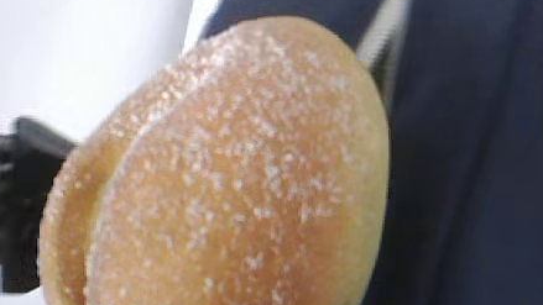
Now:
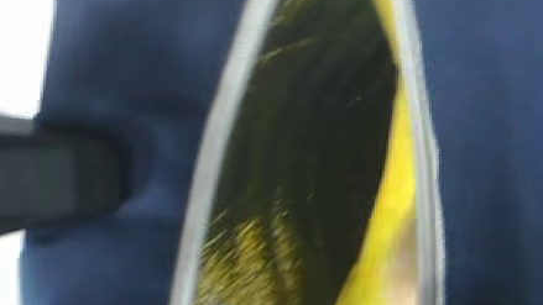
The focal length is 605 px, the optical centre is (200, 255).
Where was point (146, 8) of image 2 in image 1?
hidden
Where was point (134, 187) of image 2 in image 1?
hidden
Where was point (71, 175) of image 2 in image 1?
hidden
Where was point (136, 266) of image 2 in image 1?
hidden
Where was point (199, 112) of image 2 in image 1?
hidden
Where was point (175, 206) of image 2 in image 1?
hidden
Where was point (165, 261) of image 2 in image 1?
hidden
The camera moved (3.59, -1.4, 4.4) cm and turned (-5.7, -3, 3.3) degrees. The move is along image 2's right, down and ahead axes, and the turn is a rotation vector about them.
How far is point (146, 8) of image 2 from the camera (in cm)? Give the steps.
Match in image 1: hidden, so can't triangulate
Depth by eye ≈ 16.4 cm
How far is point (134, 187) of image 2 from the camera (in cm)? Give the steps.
Match in image 1: hidden, so can't triangulate
Depth by eye ≈ 19.3 cm
